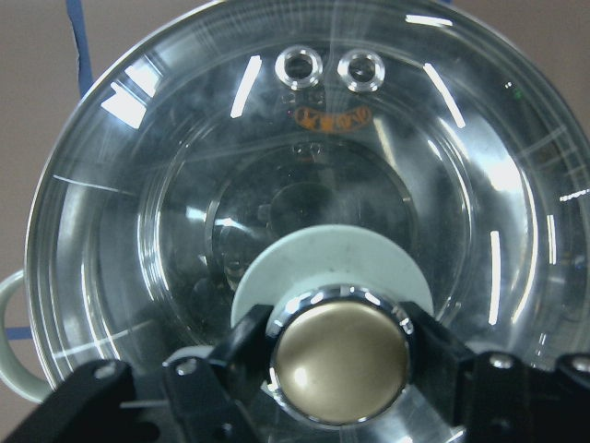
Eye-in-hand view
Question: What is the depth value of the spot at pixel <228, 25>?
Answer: approximately 16.1 centimeters

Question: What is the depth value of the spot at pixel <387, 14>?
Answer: approximately 16.1 centimeters

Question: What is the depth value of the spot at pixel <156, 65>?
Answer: approximately 16.3 centimeters

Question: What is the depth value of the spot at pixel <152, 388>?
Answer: approximately 10.0 centimeters

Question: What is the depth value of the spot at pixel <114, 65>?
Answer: approximately 15.8 centimeters

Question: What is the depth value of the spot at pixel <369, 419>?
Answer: approximately 12.2 centimeters

